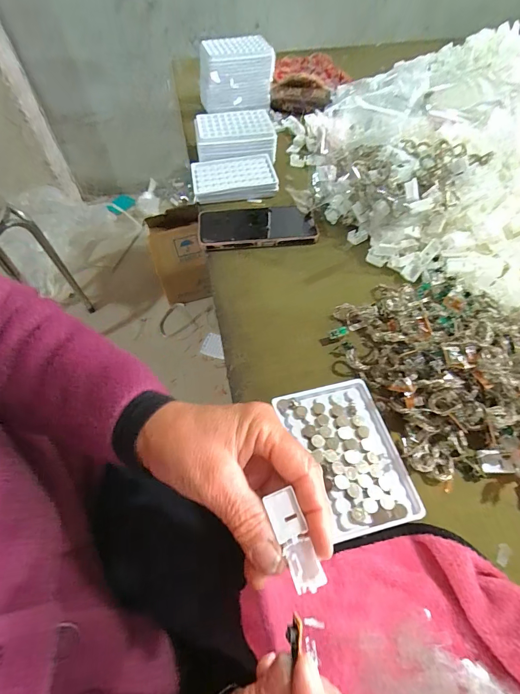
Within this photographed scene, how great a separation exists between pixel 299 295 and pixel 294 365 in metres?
0.107

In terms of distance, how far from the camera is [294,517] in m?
0.215

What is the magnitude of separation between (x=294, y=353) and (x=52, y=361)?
0.235 m

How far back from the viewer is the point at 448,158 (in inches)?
17.13

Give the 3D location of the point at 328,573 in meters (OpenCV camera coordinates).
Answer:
(0.053, 0.174, 0.273)

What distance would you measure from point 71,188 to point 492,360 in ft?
5.911

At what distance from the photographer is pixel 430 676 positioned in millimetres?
237

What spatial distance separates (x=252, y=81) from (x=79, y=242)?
3.464 ft

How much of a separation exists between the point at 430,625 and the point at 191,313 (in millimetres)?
1203

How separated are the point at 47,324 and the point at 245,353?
0.194 metres

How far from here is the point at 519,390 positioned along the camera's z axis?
32.8 cm

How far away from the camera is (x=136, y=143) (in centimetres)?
153.5

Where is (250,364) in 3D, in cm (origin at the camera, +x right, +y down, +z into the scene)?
(-1.1, 1.9, 39.4)

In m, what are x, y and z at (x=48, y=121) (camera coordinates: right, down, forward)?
(-0.814, -0.866, 1.367)

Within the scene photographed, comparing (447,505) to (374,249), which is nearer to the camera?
(447,505)

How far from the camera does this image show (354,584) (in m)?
0.269

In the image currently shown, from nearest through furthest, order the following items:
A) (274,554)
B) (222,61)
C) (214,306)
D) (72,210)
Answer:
(274,554)
(222,61)
(214,306)
(72,210)

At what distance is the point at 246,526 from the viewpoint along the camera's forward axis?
0.674 ft

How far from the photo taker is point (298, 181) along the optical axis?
577 mm

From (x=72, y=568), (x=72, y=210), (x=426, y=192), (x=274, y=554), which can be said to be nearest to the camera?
(x=274, y=554)

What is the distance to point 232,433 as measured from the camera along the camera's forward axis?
8.74 inches

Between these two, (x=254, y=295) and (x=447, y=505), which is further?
(x=254, y=295)

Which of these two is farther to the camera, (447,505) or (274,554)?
(447,505)
